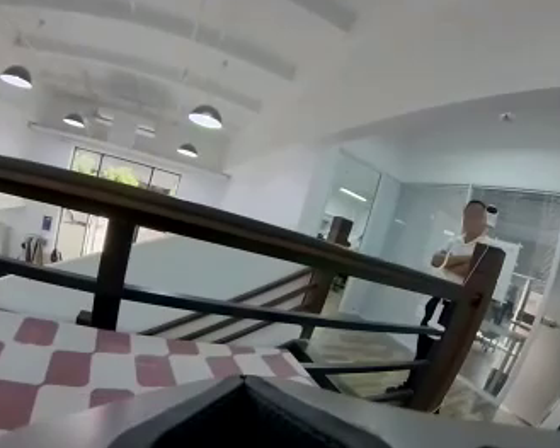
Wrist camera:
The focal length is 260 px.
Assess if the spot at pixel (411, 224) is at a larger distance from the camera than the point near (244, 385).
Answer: yep
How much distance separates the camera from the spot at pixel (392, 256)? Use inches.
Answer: 149.8 inches
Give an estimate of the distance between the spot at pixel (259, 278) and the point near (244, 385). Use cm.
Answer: 200.0 centimeters
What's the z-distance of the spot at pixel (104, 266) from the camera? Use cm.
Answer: 45.9 centimeters
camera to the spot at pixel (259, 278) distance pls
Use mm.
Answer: 2048 millimeters
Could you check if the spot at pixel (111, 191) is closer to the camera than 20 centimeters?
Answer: nope
